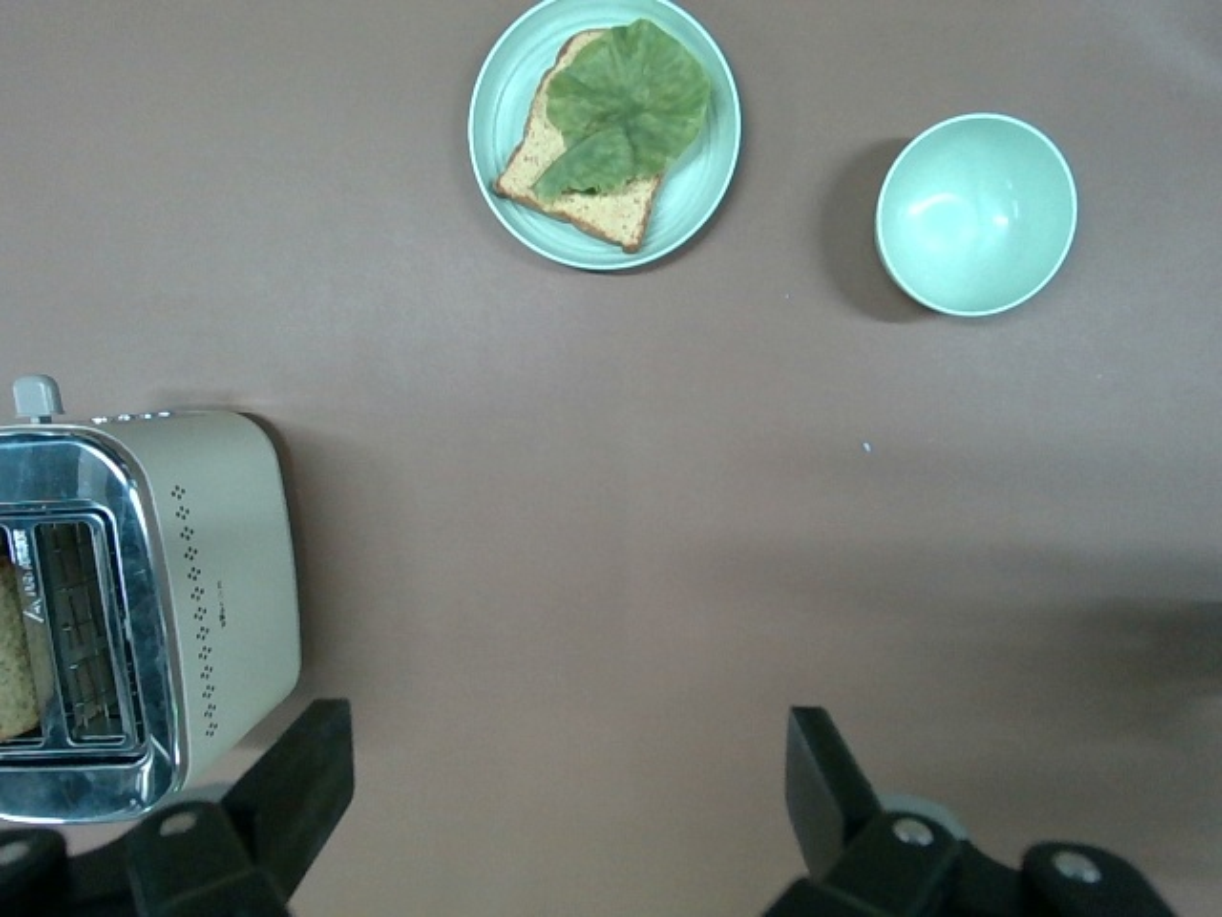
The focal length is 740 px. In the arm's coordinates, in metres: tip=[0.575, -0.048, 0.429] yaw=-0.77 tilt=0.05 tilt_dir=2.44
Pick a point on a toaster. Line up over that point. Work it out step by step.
Toaster: at (153, 602)
Spot straight below the gripper: (631, 494)
Error right in the picture ≈ -0.283 m
Error up in the picture ≈ -0.039 m
Picture right, in the arm's axes = (cos(yaw), sin(yaw)) = (cos(-0.77), sin(-0.77)) = (0.718, -0.696)
Picture up, in the arm's axes = (-sin(yaw), cos(yaw)) = (0.696, 0.718)
Move = error right × picture right + error up × picture up = -0.283 × (0.718, -0.696) + (-0.039) × (0.696, 0.718) = (-0.230, 0.169) m
Goal = tip + move = (0.575, -0.048) + (-0.230, 0.169) = (0.345, 0.121) m
Length of the move = √((-0.230)² + 0.169²) = 0.285 m
Lined up to begin with (within 0.02 m)? 0.285 ≥ 0.02, so no
